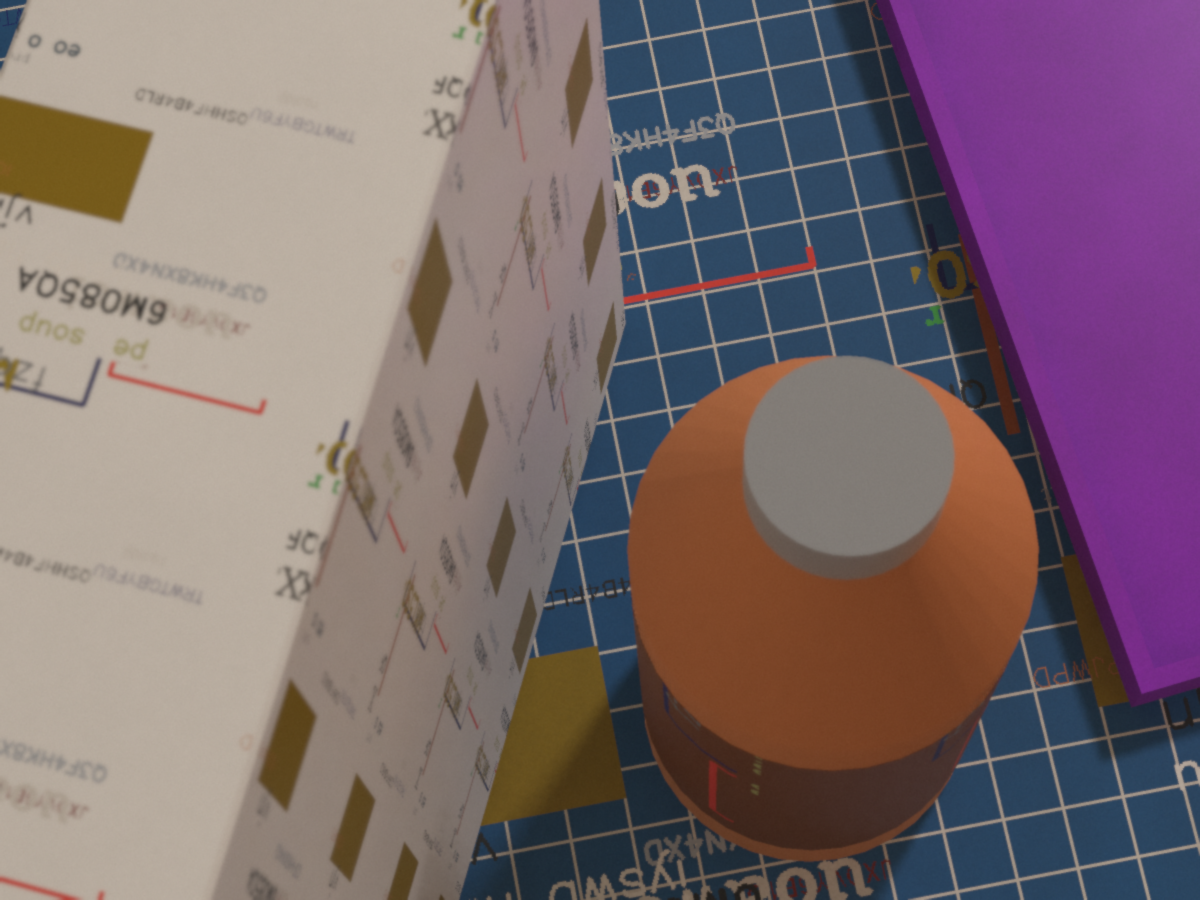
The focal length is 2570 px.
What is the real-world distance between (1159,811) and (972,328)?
0.356 feet

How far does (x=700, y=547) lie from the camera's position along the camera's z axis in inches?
15.62

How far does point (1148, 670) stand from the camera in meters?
0.510

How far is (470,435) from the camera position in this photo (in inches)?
15.42

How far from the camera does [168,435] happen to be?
0.313 meters

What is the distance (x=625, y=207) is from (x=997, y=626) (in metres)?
0.184

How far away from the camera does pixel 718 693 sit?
0.405 meters

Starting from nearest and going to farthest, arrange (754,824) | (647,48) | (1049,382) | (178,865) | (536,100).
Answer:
(178,865) → (536,100) → (754,824) → (1049,382) → (647,48)

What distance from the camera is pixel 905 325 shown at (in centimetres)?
54.8

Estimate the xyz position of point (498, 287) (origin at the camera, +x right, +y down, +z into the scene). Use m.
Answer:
(-0.015, -0.024, 0.384)

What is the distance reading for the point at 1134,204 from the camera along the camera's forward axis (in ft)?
1.807

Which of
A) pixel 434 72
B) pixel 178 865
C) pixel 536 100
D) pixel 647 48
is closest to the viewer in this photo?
pixel 178 865

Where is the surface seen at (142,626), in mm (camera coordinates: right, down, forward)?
(-54, 21, 305)

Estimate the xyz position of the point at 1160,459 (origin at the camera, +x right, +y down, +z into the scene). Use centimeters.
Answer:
(11.6, 0.2, 53.3)

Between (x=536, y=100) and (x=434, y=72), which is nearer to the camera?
(x=434, y=72)

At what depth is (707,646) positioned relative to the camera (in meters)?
0.401

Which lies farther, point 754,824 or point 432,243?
point 754,824

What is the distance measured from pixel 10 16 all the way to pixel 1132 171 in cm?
25.1

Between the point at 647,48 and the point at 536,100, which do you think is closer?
the point at 536,100

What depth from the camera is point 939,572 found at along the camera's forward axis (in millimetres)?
388

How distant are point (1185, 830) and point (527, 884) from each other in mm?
132

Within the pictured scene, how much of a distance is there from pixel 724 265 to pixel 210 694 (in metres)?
0.270
